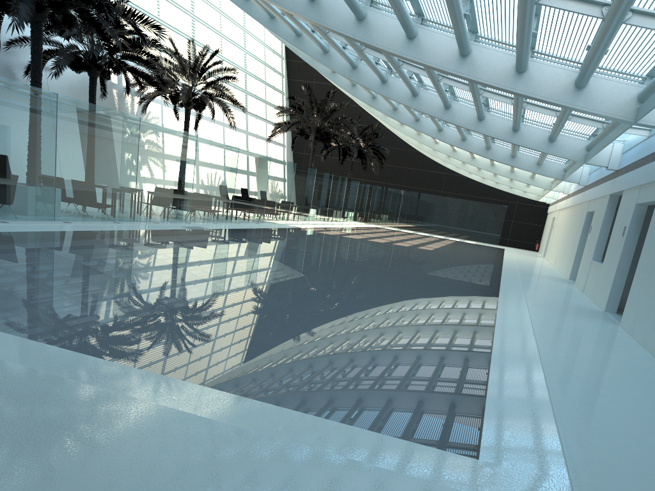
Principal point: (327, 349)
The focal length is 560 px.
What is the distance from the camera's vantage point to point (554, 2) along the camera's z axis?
623 cm

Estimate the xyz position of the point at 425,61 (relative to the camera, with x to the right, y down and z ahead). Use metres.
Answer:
(1.66, -4.87, 9.43)

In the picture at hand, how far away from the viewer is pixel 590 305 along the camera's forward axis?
1266 centimetres

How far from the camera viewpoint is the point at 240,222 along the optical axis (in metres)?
21.0

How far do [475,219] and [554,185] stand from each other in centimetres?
1369

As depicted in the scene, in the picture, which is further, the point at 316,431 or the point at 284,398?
the point at 284,398

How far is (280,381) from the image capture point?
4.54 meters

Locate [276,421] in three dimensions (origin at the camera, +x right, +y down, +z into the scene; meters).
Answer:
(-0.34, 0.48, 3.71)

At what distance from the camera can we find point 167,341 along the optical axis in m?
5.12

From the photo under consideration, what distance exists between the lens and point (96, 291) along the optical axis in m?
6.64

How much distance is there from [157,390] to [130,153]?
40.3 ft

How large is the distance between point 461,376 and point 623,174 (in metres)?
10.6

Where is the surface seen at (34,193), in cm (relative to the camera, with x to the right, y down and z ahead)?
(-615, -328, 1172)

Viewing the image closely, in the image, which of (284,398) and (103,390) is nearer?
(103,390)

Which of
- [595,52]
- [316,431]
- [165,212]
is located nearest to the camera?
[316,431]

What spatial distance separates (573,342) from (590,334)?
112 centimetres

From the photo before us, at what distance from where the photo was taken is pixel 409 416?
4225 mm

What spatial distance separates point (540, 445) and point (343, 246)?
14.9 m

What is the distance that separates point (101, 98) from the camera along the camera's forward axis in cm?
2215

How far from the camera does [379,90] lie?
1551 cm

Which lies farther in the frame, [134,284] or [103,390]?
[134,284]

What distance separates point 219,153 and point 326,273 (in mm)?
9464

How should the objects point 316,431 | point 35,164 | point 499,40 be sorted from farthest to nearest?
point 35,164 > point 499,40 > point 316,431
